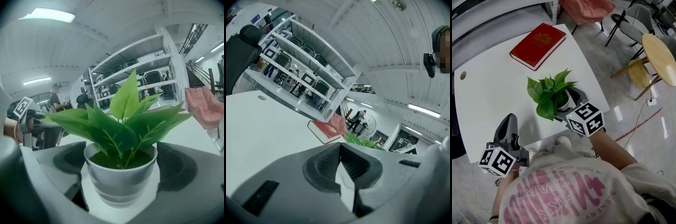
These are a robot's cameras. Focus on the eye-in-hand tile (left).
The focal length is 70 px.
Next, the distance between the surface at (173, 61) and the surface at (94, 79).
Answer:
It comes to 6.085 m.
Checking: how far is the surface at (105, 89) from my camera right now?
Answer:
Estimated at 1.761 m.
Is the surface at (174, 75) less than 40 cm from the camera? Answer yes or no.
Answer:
no
